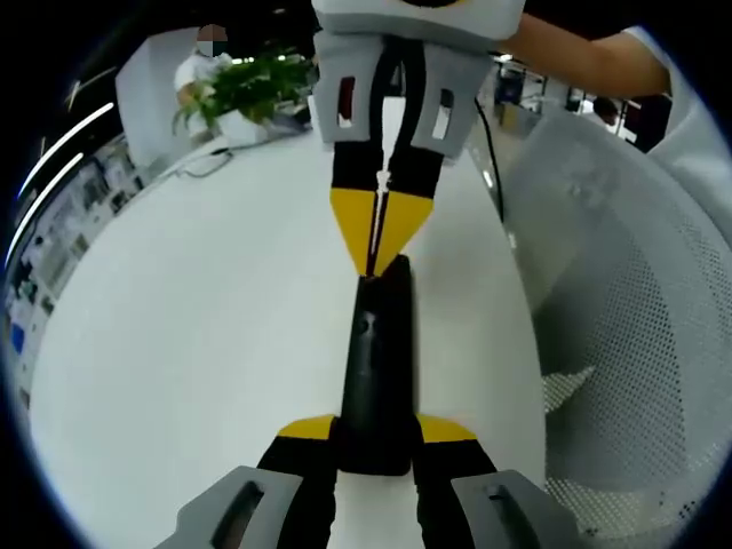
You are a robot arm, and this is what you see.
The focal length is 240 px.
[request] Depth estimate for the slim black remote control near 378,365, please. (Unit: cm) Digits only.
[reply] 13.0
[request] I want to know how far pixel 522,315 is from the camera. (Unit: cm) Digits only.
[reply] 16.3
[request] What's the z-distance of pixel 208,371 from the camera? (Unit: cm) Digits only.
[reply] 14.1
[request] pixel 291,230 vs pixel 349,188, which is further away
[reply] pixel 291,230
